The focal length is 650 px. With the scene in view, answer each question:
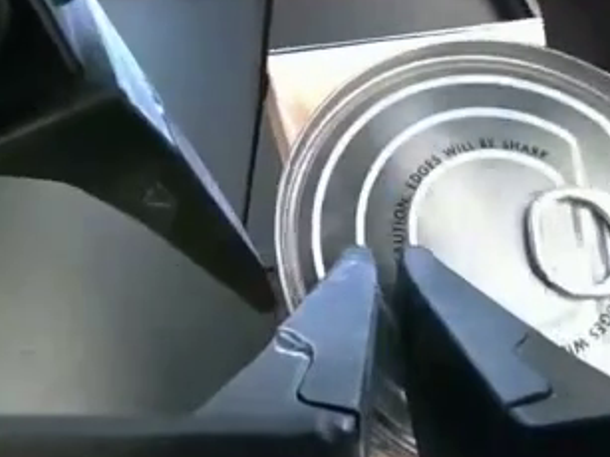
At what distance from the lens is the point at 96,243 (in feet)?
0.933

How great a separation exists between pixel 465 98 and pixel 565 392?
7.5 centimetres

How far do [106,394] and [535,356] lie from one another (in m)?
0.222

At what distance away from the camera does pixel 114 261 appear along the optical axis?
28.2 centimetres

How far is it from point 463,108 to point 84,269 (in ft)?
0.670

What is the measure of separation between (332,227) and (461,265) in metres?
0.023

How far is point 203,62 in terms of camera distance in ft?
1.064

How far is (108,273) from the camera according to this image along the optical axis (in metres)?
0.280

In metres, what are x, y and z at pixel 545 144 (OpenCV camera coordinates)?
(0.047, -0.016, 0.122)

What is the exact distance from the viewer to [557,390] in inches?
2.43

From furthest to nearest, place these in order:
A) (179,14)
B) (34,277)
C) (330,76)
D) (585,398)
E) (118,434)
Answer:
(179,14) > (34,277) > (330,76) > (585,398) > (118,434)

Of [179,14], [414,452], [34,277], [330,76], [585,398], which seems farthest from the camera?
[179,14]

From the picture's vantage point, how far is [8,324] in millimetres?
267

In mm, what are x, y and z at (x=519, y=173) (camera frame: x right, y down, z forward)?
(40, -10, 119)

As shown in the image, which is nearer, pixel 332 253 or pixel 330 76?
pixel 332 253

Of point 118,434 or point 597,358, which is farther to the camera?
point 597,358

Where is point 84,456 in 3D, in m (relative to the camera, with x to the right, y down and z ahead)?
(-0.012, 0.012, 0.036)

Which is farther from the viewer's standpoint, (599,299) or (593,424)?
(599,299)

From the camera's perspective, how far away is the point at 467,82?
12.5cm

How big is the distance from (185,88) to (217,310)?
113mm

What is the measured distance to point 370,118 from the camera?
121 mm

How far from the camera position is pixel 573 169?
12.0 centimetres
